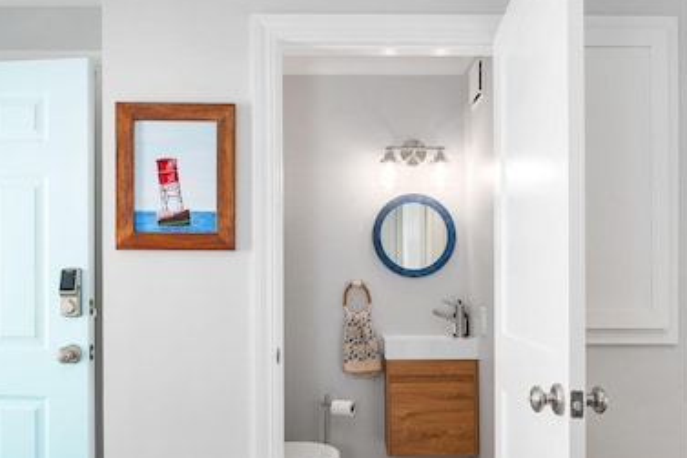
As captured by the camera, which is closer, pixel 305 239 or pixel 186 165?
pixel 186 165

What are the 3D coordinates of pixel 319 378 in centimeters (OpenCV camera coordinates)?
(-12, 79, 353)

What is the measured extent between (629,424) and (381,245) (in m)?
1.68

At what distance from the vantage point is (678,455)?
215 centimetres

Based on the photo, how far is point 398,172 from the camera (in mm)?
3604

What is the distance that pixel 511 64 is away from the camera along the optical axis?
6.67ft

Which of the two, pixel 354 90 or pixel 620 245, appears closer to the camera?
pixel 620 245

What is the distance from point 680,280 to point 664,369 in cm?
31

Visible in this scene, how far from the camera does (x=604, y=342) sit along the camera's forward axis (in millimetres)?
2193

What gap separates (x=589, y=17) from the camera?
2272mm

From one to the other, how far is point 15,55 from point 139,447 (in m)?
1.63

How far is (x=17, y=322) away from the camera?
2.46 metres

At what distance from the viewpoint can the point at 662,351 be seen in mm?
2177

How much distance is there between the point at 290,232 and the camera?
142 inches

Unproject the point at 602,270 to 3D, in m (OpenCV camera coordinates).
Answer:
(0.88, 0.14, 2.20)

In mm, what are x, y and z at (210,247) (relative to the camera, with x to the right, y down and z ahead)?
(-444, 66, 2312)

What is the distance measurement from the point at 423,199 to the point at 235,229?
57.9 inches

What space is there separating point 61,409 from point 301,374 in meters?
1.37

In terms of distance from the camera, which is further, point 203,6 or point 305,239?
point 305,239

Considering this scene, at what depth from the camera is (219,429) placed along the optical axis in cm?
229

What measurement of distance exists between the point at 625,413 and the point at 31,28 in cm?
267
